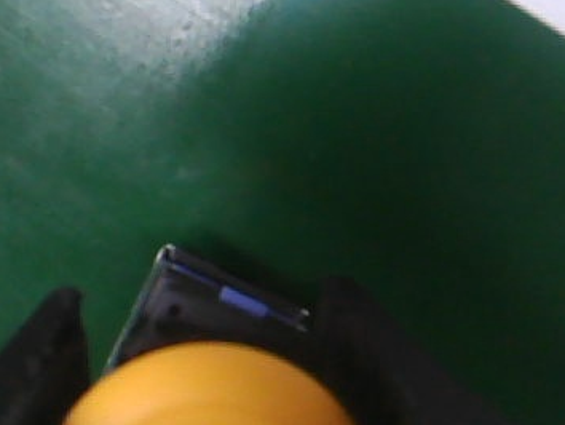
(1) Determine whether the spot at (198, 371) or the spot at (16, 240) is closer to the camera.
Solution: spot at (198, 371)
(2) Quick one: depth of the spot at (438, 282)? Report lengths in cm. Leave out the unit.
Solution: 16.7
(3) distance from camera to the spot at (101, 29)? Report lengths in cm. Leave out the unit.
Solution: 15.9
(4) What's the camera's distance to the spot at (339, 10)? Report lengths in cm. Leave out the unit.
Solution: 15.7
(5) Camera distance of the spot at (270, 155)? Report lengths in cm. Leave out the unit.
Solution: 16.3
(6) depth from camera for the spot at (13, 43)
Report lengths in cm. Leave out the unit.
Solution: 16.0
